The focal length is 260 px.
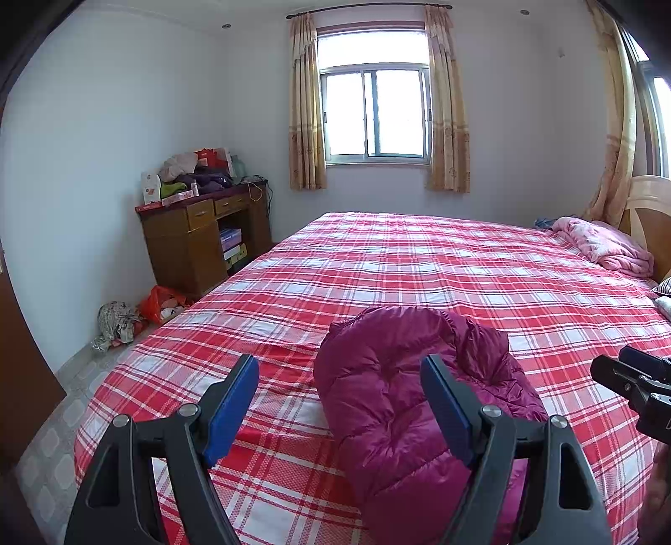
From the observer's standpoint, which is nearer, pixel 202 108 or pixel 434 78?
pixel 434 78

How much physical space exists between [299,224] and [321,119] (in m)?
1.04

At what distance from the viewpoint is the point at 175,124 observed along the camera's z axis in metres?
1.56

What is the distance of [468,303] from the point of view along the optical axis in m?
0.52

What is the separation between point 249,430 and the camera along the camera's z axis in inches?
10.35

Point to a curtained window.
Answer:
[373, 112]

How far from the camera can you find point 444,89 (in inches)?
58.56

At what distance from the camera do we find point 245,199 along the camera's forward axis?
2.04 m

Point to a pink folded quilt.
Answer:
(604, 247)

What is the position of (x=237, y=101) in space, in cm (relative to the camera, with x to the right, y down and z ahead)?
(-102.5, -192.9, 199.2)

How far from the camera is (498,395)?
0.729ft

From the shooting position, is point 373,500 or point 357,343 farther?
point 357,343

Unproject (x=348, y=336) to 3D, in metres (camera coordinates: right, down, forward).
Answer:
(0.012, 0.053, 0.283)

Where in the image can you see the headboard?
(646, 209)

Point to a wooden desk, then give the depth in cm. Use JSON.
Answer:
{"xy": [196, 234], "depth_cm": 151.9}

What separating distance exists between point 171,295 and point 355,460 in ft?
5.84

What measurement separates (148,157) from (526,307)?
2.39m

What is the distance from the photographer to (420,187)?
2023 millimetres

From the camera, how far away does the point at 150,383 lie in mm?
314

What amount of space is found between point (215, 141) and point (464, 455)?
2.83 meters

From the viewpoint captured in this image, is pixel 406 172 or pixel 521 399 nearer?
pixel 521 399
